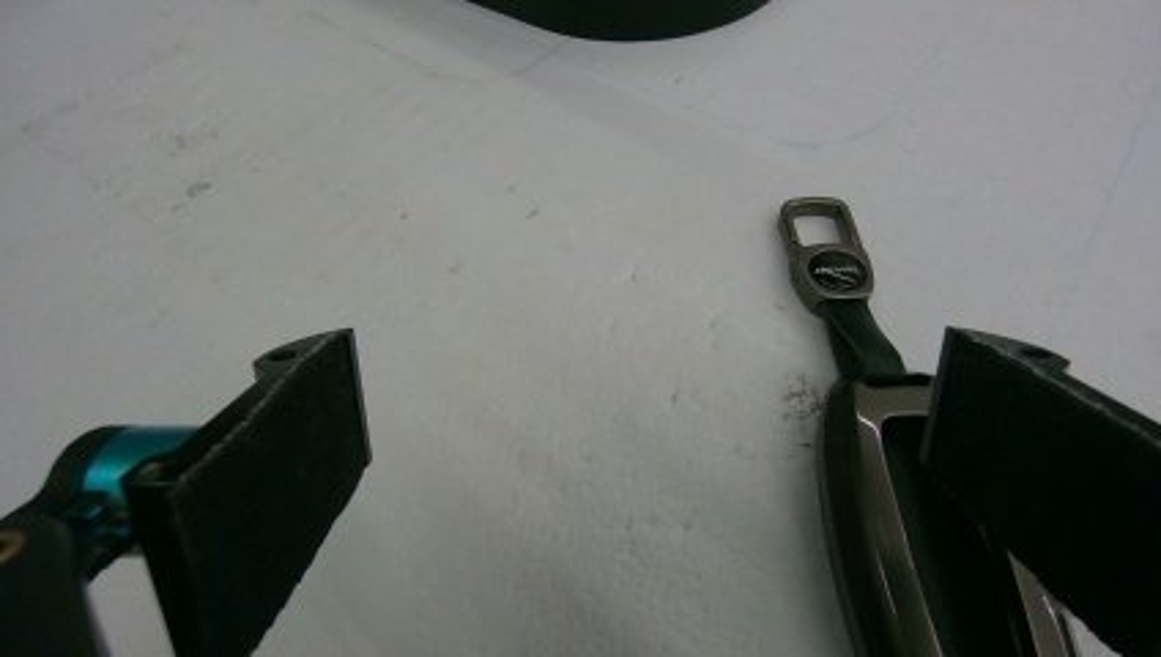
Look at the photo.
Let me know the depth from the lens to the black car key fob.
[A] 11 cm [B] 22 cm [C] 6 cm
[A]
